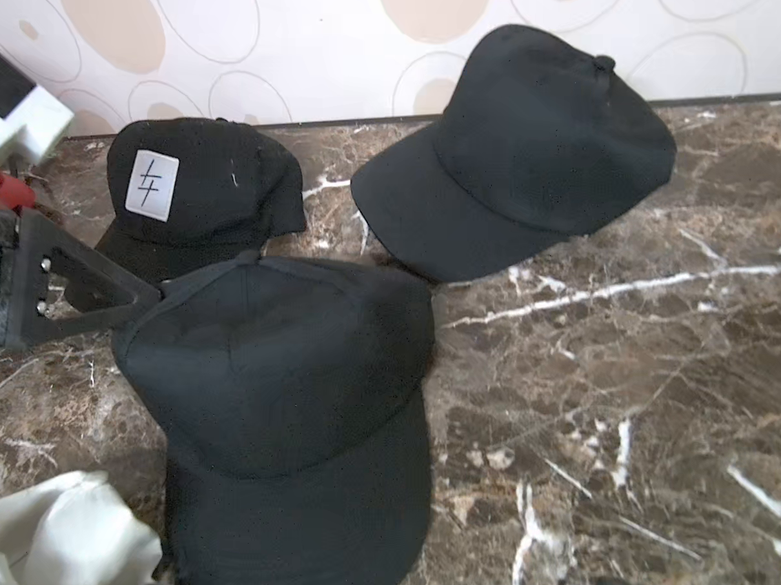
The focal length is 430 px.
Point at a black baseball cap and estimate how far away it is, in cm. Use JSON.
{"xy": [546, 151], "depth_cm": 29.3}
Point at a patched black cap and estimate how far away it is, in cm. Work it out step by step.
Position in the image: (206, 183)
Edge pixels: (113, 204), (301, 192)
Span in pixels = √((301 - 113)² + (204 - 192)²) = 188 px
Real span ≈ 16.6 cm
Distance = focal length × real span / span in pixels = 430 × 16.6 / 188 = 38.0 cm
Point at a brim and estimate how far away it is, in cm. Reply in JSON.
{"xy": [451, 239], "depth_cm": 33.5}
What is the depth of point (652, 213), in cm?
33.1
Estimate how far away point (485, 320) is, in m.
0.32
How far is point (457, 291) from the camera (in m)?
0.33
